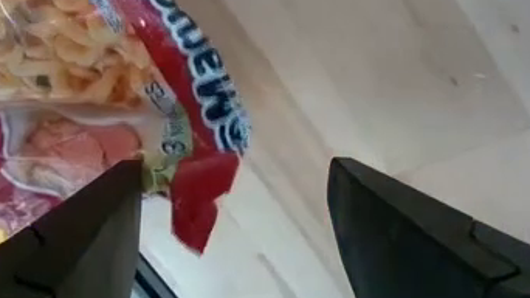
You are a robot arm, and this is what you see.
L/R offset from the fingertips to the snack bag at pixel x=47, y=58 ... Left: 4 centimetres
Wrist camera up/down from the gripper axis toward the snack bag ... Up
